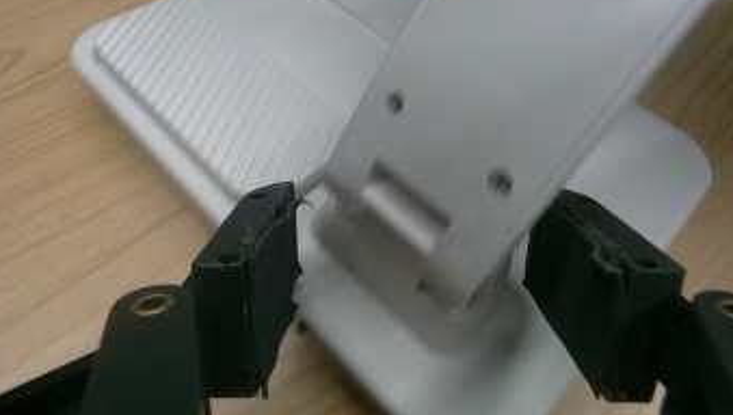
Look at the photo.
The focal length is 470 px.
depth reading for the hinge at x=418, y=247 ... 8.0cm
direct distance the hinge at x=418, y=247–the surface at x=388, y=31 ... 9.9cm
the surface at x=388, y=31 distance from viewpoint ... 15.4cm
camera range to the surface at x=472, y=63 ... 7.6cm
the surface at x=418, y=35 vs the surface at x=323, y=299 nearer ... the surface at x=418, y=35
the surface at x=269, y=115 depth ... 13.5cm
